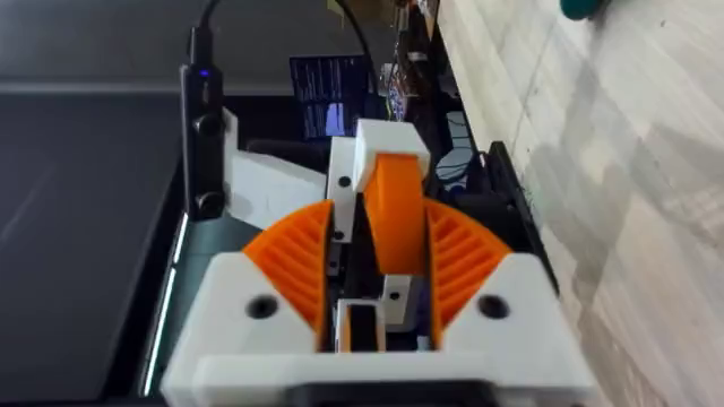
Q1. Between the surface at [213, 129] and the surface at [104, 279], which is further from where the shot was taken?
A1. The surface at [104, 279] is the more distant one.

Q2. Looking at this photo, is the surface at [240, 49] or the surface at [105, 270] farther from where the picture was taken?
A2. The surface at [240, 49] sits farther back.

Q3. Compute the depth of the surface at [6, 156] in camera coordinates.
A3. It's 2.93 m away.

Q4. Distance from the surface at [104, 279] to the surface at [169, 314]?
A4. Around 0.49 m.

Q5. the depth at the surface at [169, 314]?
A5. Looks like 2.85 m.

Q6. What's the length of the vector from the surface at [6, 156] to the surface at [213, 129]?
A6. approx 3.54 m

